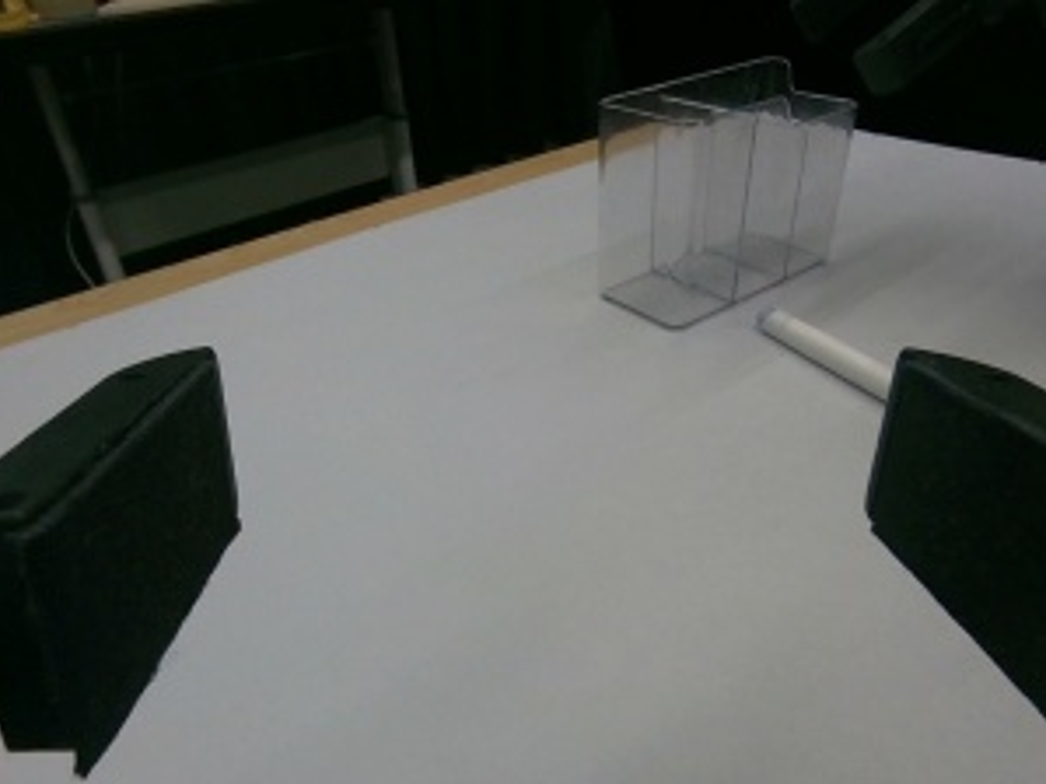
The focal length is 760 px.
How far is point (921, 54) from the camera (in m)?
0.304
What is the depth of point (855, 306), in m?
0.392
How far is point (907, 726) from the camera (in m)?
0.199
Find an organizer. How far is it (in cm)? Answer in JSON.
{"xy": [718, 194], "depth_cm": 35.2}
